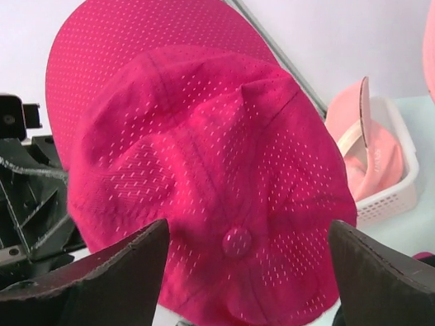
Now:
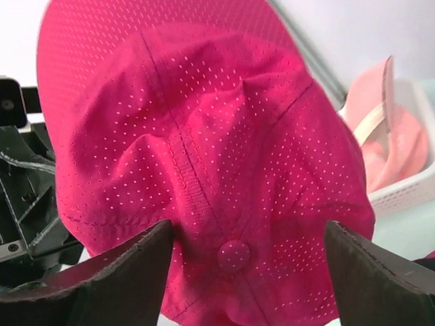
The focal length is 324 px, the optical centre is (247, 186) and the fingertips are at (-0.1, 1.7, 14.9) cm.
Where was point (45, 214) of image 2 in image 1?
[47, 220]
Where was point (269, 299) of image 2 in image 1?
[266, 290]
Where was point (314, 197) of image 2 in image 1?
[304, 192]
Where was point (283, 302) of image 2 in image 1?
[278, 294]
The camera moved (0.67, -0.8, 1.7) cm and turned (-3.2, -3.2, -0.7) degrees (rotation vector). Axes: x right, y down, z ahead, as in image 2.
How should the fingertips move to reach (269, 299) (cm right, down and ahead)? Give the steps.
Match in image 1: (266, 290)
Lens distortion: small
With the camera's turn undone = (266, 290) rotated by (3.2, 3.2, 0.7) degrees = (283, 271)
Shift in y = 271 - 299 = -28 px
Pixels from centre = 271 - 186 = 85 px
Depth = (focal length * move down - pixels from centre * move ahead) / shift = (324 * (-0.8) - 85 * 1.7) / (-28) = (-259.2 - 144.5) / (-28) = -403.7 / (-28) = 14.4 cm
Right of the camera = (x - centre x) * depth / focal length = (269 - 247) * 14.4 / 324 = 1.0 cm
Down from the camera = (y - centre y) * depth / focal length = (299 - 186) * 14.4 / 324 = 5.0 cm
From the fingertips = (right, down, depth) - fingertips = (1.0, 5.0, 14.4) - (-0.1, 1.7, 14.9) = (1.1, 3.3, -0.5) cm
Between the fingers? maybe
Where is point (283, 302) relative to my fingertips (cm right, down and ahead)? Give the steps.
Match in image 1: (278, 294)
Lens distortion: small
With the camera's turn undone = (278, 294) rotated by (3.2, 3.2, 0.7) degrees = (294, 275)
Shift in y = 275 - 302 = -27 px
Pixels from centre = 275 - 186 = 89 px
Depth = (focal length * move down - pixels from centre * move ahead) / shift = (324 * (-0.8) - 89 * 1.7) / (-27) = (-259.2 - 151.3) / (-27) = -410.5 / (-27) = 15.2 cm
Right of the camera = (x - centre x) * depth / focal length = (283 - 247) * 15.2 / 324 = 1.7 cm
Down from the camera = (y - centre y) * depth / focal length = (302 - 186) * 15.2 / 324 = 5.4 cm
From the fingertips = (right, down, depth) - fingertips = (1.7, 5.4, 15.2) - (-0.1, 1.7, 14.9) = (1.8, 3.7, 0.3) cm
Between the fingers? no
